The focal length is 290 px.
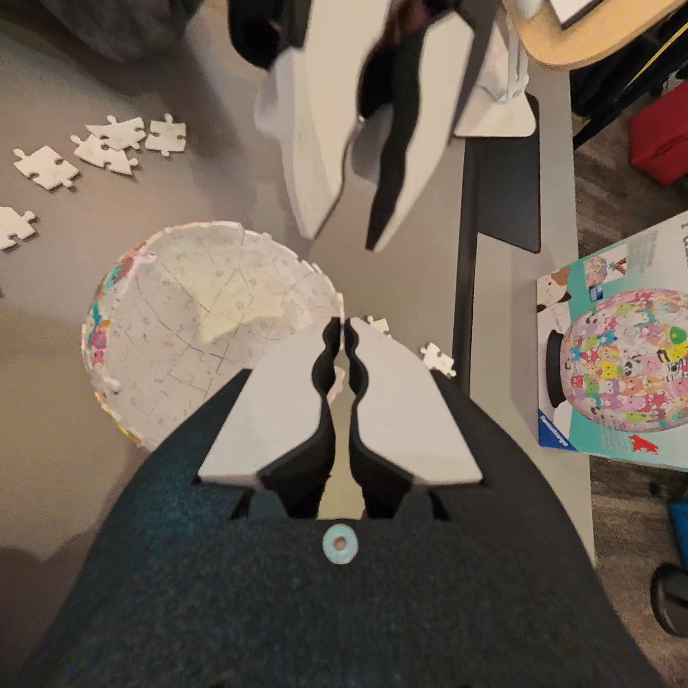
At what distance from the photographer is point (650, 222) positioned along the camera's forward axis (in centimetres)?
163.6

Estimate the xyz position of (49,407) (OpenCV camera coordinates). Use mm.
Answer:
(-192, 42, 189)

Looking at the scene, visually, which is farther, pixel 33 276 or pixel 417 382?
pixel 33 276

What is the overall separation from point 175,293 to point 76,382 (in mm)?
123

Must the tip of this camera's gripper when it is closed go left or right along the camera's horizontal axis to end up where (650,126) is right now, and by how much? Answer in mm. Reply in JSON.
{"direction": "right", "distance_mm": 1751}

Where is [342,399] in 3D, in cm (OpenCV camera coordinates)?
(-0.1, 4.8, 24.8)

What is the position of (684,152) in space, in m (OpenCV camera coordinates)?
(1.844, -1.037, 1.563)

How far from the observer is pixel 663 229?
23.5cm

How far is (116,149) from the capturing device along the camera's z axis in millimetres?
230

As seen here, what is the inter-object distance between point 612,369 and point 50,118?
1.638 feet

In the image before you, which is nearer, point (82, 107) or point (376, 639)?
point (376, 639)

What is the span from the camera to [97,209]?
0.220m

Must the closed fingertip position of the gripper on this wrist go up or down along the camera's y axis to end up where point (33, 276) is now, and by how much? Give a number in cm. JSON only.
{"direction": "up", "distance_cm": 3.6}

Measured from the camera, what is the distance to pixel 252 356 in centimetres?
18.0

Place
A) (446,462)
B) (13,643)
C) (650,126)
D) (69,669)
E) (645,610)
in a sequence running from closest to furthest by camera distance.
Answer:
(69,669) → (446,462) → (13,643) → (645,610) → (650,126)

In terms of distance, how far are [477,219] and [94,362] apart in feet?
1.217

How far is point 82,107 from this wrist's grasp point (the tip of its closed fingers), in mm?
289

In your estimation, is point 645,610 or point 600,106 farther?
point 645,610

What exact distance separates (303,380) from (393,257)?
23.4 cm

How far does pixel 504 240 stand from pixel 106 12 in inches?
15.78

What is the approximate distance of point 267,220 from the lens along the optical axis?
260 mm

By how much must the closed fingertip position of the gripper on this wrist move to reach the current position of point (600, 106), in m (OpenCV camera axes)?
(0.812, -0.741, 0.772)

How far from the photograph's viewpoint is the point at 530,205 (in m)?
0.369

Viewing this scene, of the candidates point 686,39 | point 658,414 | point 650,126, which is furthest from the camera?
point 650,126

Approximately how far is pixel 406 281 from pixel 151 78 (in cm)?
28.9

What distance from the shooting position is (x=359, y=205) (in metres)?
0.293

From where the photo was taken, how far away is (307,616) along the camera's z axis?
41 millimetres
